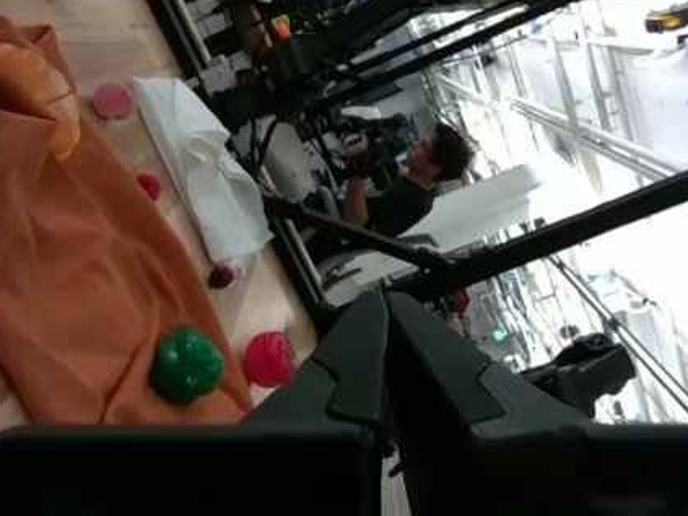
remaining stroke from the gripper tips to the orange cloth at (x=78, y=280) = 18.8 cm.
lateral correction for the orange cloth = Left 17.1 cm.
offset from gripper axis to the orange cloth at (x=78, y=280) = Left 17.1 cm; down 8.2 cm.
